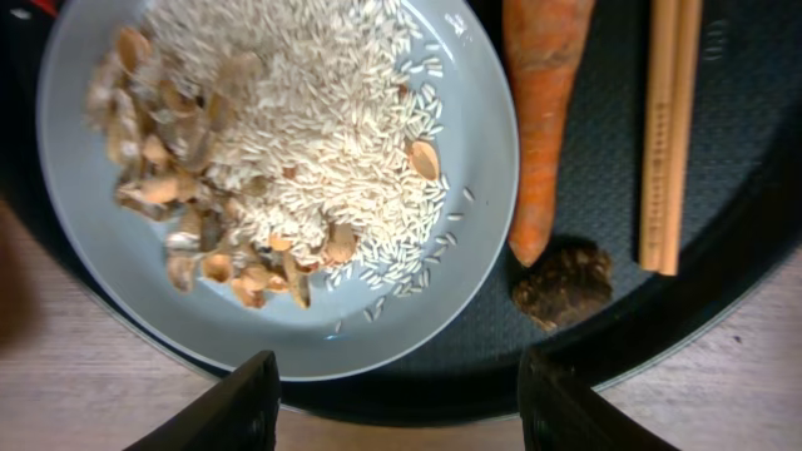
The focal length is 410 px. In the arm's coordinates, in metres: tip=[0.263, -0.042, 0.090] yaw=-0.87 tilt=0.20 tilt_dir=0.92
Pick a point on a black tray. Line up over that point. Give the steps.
Black tray: at (446, 386)
Spot straight below the gripper: (409, 248)
Error right in the picture ≈ 0.020 m
Error up in the picture ≈ -0.076 m
Picture right, in the arm's axes = (cos(yaw), sin(yaw)) = (cos(-0.87), sin(-0.87)) = (0.645, -0.764)
Picture up, in the arm's axes = (-sin(yaw), cos(yaw)) = (0.764, 0.645)
Move = error right × picture right + error up × picture up = 0.020 × (0.645, -0.764) + (-0.076) × (0.764, 0.645) = (-0.045, -0.064) m
Target = tip + move = (0.263, -0.042) + (-0.045, -0.064) = (0.218, -0.106) m
Distance to move = √((-0.045)² + (-0.064)²) = 0.078 m
Lined up to begin with (within 0.02 m)? 0.078 ≥ 0.02, so no
